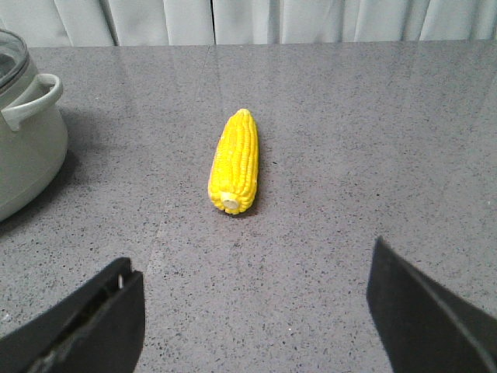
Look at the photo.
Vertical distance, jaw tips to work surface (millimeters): 206
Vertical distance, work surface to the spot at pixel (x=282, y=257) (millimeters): 0
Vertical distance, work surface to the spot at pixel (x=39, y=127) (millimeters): 85
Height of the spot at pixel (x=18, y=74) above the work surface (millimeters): 138
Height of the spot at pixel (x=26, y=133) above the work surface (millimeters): 91
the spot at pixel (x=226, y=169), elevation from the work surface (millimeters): 46
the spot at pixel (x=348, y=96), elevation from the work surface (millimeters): 0
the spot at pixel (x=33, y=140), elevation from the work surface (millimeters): 77
